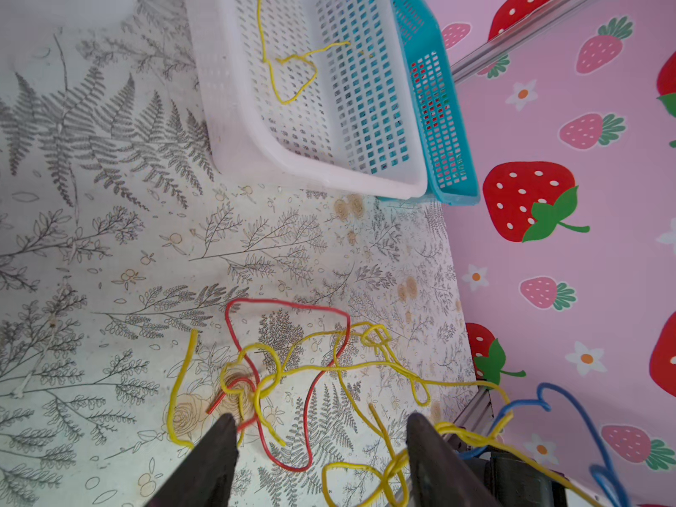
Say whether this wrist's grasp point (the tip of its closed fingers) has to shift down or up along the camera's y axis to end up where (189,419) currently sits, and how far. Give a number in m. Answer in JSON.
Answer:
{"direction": "down", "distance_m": 0.058}

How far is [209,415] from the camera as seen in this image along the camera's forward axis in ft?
0.68

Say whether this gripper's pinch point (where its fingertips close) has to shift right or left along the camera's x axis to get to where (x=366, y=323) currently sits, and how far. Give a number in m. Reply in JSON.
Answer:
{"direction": "right", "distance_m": 0.042}

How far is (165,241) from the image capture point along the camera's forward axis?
0.691 feet

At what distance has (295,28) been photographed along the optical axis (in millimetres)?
388

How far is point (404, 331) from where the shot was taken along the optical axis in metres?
0.46

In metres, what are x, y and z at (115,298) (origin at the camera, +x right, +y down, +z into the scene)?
(-0.147, 0.028, 0.179)

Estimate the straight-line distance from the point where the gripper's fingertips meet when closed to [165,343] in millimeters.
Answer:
158

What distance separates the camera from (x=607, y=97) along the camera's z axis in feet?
1.94

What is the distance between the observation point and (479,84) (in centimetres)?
74.2

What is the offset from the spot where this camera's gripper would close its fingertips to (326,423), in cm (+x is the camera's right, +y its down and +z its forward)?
(-0.7, 11.4, 20.3)

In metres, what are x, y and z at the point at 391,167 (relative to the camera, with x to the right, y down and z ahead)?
(0.067, -0.101, 0.371)

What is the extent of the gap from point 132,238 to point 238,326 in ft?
0.33

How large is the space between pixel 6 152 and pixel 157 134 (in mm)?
88

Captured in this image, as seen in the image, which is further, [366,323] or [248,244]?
[366,323]

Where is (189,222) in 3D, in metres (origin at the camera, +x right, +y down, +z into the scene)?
(-0.123, -0.023, 0.227)

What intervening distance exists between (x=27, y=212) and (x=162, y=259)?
0.07m

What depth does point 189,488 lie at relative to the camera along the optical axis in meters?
0.06

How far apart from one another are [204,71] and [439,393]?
0.55 meters

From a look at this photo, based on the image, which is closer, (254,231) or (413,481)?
(413,481)

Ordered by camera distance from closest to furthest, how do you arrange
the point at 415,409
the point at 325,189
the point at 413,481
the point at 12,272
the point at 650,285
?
1. the point at 413,481
2. the point at 12,272
3. the point at 325,189
4. the point at 415,409
5. the point at 650,285

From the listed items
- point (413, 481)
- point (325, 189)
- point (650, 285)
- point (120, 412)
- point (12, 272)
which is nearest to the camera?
point (413, 481)

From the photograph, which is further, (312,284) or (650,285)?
(650,285)

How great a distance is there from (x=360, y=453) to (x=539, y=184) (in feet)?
2.10

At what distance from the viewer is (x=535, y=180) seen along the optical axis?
660 mm

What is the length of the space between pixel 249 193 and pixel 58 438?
213mm

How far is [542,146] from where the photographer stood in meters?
0.65
